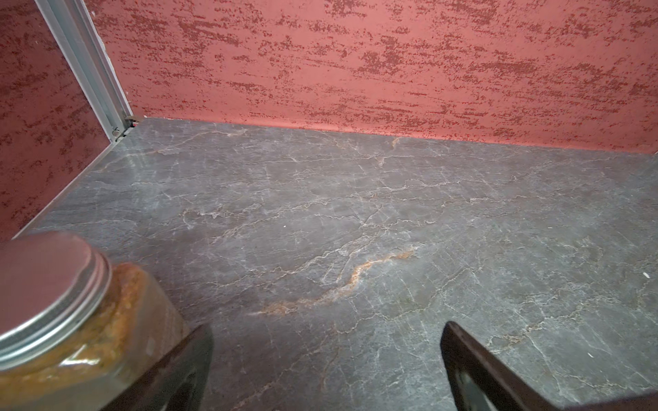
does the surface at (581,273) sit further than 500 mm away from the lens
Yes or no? No.
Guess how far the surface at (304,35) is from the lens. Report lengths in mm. 349 mm.
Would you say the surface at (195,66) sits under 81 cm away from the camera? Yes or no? Yes.
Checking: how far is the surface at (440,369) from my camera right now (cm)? 17.8 cm.
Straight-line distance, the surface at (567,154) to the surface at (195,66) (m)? 0.718 m.
